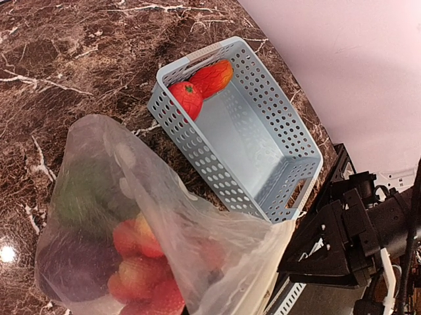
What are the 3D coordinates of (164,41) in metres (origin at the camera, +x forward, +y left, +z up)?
(0.386, 0.076, 0.223)

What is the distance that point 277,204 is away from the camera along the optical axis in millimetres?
380

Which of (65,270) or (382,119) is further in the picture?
(382,119)

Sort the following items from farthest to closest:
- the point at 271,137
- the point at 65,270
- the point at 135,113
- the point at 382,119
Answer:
1. the point at 382,119
2. the point at 271,137
3. the point at 135,113
4. the point at 65,270

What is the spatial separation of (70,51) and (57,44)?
0.031 m

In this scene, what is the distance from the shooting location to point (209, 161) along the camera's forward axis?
0.302 metres

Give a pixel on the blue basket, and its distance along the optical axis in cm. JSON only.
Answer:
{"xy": [198, 147], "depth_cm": 30.0}

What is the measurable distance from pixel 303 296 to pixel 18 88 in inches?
26.34

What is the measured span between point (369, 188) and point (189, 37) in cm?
51.1

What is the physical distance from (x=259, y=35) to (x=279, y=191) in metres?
0.435

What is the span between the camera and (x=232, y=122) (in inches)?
16.34

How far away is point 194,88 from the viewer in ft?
1.030

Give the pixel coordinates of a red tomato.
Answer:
[184,98]

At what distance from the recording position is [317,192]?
516mm

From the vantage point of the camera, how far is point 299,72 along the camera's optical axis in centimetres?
64.3

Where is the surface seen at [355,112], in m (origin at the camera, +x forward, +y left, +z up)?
(0.589, -0.469, 0.144)

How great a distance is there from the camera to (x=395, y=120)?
50.4cm

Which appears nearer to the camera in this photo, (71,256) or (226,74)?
(71,256)

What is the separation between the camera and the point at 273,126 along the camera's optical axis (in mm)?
444
